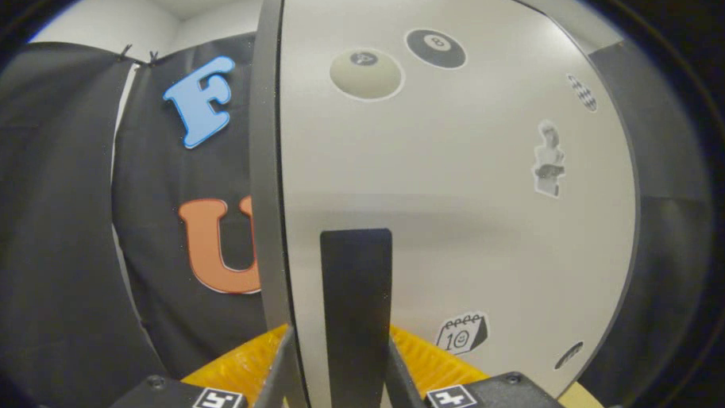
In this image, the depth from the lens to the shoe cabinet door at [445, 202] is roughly 15 cm.
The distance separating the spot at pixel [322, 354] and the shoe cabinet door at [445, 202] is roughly 14 cm.
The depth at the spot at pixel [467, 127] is 16 cm.
